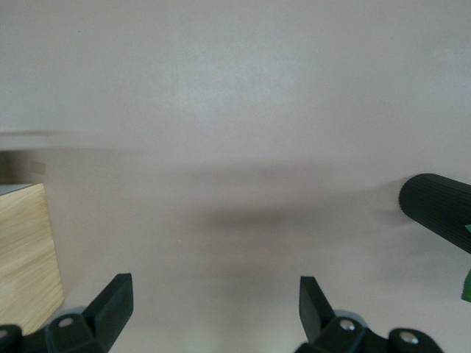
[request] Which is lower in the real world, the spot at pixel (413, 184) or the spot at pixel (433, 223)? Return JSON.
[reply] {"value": "spot at pixel (413, 184)"}
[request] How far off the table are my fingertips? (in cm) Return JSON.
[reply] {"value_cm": 38.3}
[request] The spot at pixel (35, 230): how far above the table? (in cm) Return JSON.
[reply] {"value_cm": 4.1}
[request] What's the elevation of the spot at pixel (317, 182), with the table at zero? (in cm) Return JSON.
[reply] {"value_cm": 0.0}
